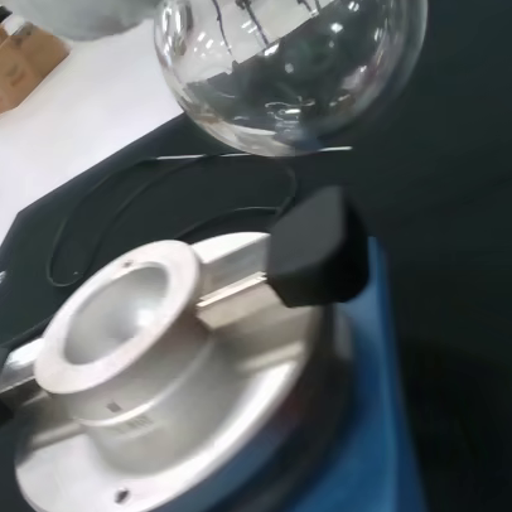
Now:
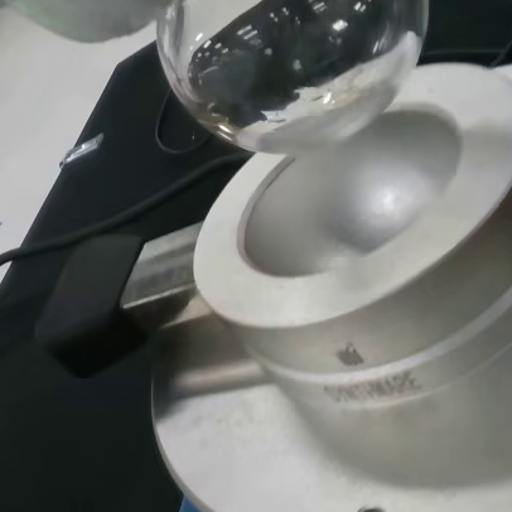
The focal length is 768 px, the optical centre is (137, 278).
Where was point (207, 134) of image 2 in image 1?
[84, 270]
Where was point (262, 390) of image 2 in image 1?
[79, 437]
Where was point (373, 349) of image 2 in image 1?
[124, 402]
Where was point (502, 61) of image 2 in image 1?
[279, 214]
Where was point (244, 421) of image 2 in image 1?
[67, 457]
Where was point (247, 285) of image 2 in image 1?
[61, 371]
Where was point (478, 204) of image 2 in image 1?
[168, 319]
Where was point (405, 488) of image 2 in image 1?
[142, 476]
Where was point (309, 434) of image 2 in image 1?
[100, 458]
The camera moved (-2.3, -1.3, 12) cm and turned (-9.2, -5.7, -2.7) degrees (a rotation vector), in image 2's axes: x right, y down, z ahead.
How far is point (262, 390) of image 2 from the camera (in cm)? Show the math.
Match in image 1: (79, 437)
Lens distortion: small
Without the rotation = (79, 437) rotated by (9.2, 5.7, 2.7) degrees = (152, 310)
Parallax in x = 152 − 262 = -110 px
Pixels from centre = 152 − 137 = 15 px
Depth = (focal length × move right − pixels from centre × move ahead) ÷ parallax = (768 × (-2.3) − 15 × 12) ÷ (-110) = (-1766.4 − 180) ÷ (-110) = -1946.4 ÷ (-110) = 17.7 cm
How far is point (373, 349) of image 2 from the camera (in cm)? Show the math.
Match in image 1: (124, 402)
Lens distortion: small
Without the rotation = (124, 402) rotated by (9.2, 5.7, 2.7) degrees = (197, 279)
Parallax in x = 197 − 373 = -176 px
Pixels from centre = 197 − 137 = 60 px
Depth = (focal length × move right − pixels from centre × move ahead) ÷ parallax = (768 × (-2.3) − 60 × 12) ÷ (-176) = (-1766.4 − 720) ÷ (-176) = -2486.4 ÷ (-176) = 14.1 cm
